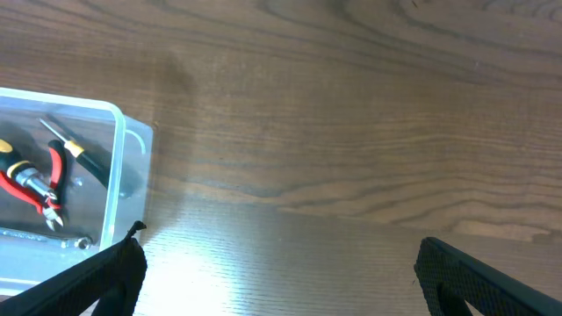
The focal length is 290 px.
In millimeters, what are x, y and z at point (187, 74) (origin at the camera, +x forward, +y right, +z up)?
(361, -116, 105)

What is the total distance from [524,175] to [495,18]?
0.204 meters

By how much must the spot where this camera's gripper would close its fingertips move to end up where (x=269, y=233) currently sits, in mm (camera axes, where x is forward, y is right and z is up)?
(261, -11, -60)

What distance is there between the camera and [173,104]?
1.182 feet

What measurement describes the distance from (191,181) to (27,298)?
0.999 feet

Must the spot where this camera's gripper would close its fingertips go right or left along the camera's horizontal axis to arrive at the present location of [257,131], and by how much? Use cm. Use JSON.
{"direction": "left", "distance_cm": 2.6}

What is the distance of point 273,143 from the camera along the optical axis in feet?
1.177

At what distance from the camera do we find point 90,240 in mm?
351

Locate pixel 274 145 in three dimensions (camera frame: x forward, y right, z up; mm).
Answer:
(359, -5, 14)

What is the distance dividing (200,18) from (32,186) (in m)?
0.285

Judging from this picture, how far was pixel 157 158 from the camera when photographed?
0.359 m

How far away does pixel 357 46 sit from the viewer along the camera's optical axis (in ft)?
1.185

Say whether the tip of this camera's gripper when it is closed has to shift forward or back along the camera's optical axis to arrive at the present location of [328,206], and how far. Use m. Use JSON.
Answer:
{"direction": "forward", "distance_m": 0.262}

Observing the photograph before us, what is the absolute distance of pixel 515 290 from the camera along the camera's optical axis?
0.062 meters

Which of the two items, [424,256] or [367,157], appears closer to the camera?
[424,256]

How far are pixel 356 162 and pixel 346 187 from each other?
3.4 centimetres

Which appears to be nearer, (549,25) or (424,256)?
(424,256)

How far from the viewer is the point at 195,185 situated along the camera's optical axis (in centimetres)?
35.8

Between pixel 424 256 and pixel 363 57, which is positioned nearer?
pixel 424 256

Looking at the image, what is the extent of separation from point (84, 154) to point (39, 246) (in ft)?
0.441

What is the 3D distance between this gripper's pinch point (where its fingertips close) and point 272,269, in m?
0.280

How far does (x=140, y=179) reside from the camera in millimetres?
357

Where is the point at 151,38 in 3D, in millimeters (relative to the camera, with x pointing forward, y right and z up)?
(362, -163, 152)

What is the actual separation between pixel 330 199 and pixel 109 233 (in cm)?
24.2

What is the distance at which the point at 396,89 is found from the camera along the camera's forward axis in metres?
0.360
